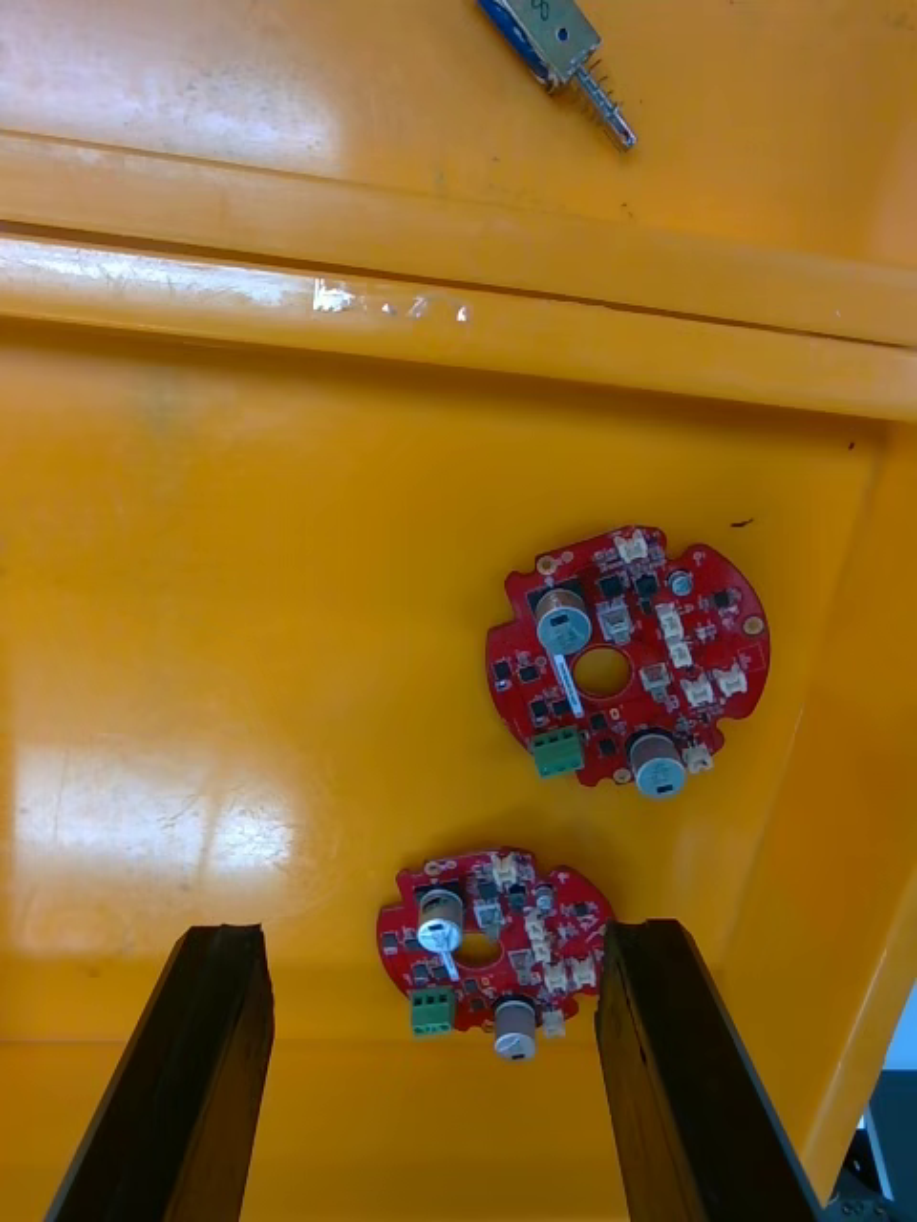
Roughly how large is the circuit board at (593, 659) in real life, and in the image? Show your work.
Physical size ≈ 9.2 cm
Opposite edges: (487, 676), (768, 633)
Apparent size = sqrt((768 - 487)^2 + (676 - 633)^2) = 284 px
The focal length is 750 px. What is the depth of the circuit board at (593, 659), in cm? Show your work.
Distance = focal length * physical size / apparent size = 750 * 9.2 / 284 = 24.3 cm
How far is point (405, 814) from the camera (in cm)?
27.0
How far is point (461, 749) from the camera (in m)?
0.262
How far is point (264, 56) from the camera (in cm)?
18.9
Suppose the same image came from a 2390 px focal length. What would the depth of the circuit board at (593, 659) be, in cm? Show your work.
Distance = focal length * physical size / apparent size = 2390 * 9.2 / 284 = 77.4 cm
